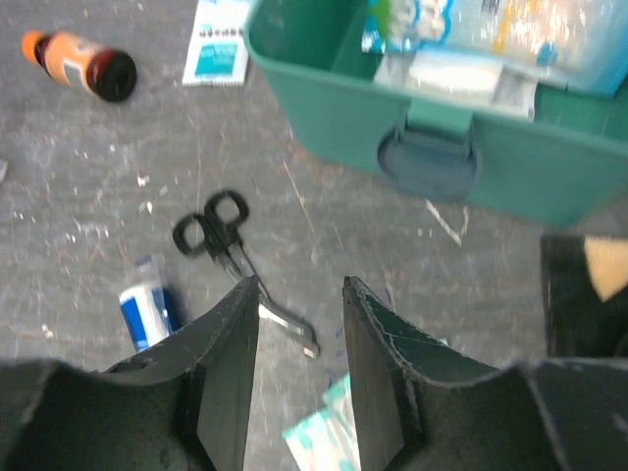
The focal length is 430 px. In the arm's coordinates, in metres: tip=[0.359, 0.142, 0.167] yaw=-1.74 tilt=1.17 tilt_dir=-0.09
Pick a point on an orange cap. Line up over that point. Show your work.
Orange cap: pixel (33, 34)
Going straight down, the gripper lands at: (344, 320)
Gap right in the image ≈ -0.261 m
Gap up in the image ≈ 0.247 m
Image right, in the arm's axes = (cos(yaw), sin(yaw)) = (cos(-1.74), sin(-1.74)) = (-0.168, -0.986)
Image up, in the arm's axes = (-sin(yaw), cos(yaw)) = (0.986, -0.168)
Move = gap right × image right + gap up × image up = -0.261 × (-0.168, -0.986) + 0.247 × (0.986, -0.168) = (0.287, 0.216) m
Target = tip + move = (0.359, 0.142) + (0.287, 0.216) = (0.646, 0.358) m
Distance to move = √(0.287² + 0.216²) = 0.359 m
Lined up before moving (within 0.02 m)? 0.359 ≥ 0.02, so no
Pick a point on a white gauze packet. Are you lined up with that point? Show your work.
White gauze packet: pixel (219, 56)
Going straight down, the gripper lands at: (344, 320)
Gap right in the image ≈ -0.100 m
Gap up in the image ≈ 0.223 m
Image right, in the arm's axes = (cos(yaw), sin(yaw)) = (cos(-1.74), sin(-1.74)) = (-0.168, -0.986)
Image up, in the arm's axes = (-sin(yaw), cos(yaw)) = (0.986, -0.168)
Move = gap right × image right + gap up × image up = -0.100 × (-0.168, -0.986) + 0.223 × (0.986, -0.168) = (0.237, 0.061) m
Target = tip + move = (0.359, 0.142) + (0.237, 0.061) = (0.596, 0.203) m
Distance to move = √(0.237² + 0.061²) = 0.245 m
Lined up (within 0.02 m)? 0.245 ≥ 0.02, so no
